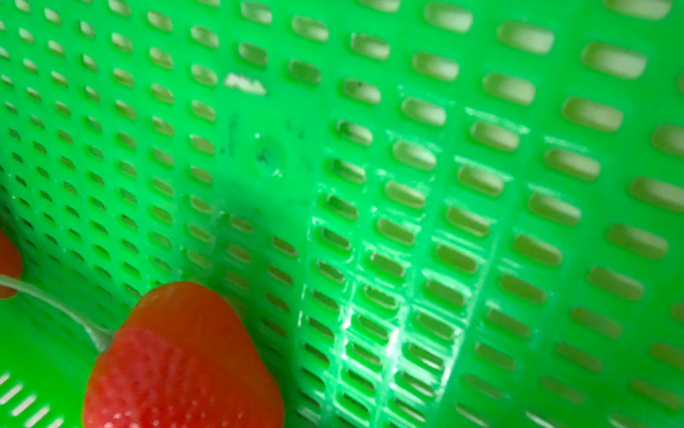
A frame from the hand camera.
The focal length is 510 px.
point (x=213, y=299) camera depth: 11 centimetres
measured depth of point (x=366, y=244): 9 centimetres
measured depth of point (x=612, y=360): 8 centimetres
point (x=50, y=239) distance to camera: 15 centimetres
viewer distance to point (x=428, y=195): 9 centimetres
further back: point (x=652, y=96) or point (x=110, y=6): Point (x=110, y=6)
